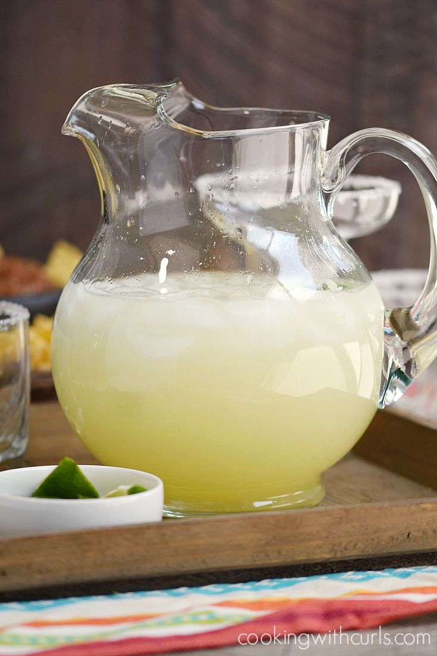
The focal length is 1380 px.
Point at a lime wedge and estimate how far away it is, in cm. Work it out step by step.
Location: (66, 483)
Edges: (38, 485), (90, 483)
Span in the image = √((90 − 38)² + (485 − 483)²) = 52 px
Actual span ≈ 2.6 cm
Distance from the camera = focal length × actual span / span in the image = 1380 × 2.6 / 52 = 69.0 cm
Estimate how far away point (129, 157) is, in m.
0.753
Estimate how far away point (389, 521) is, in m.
0.691
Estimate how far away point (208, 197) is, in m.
0.741
